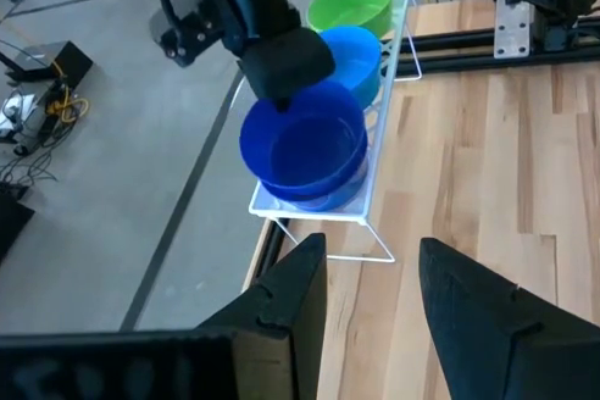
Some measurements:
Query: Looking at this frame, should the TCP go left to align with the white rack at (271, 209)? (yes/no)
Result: yes
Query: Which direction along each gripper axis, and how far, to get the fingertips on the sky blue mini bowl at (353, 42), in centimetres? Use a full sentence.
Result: Move the gripper 0.2 centimetres to the right, 5.4 centimetres up and 40.2 centimetres forward.
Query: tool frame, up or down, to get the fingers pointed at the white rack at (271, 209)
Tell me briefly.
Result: You'd move down.
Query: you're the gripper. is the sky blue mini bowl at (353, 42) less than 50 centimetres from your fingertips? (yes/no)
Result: yes
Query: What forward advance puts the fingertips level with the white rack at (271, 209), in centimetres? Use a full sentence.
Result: Along where the gripper points, the separation between its tips and the white rack at (271, 209) is 29.2 centimetres.
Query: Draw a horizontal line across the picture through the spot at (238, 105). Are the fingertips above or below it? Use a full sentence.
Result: In the picture, the fingertips are below the spot at (238, 105).
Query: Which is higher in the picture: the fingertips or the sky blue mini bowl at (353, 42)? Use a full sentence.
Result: In the picture, the sky blue mini bowl at (353, 42) appears higher than the fingertips.
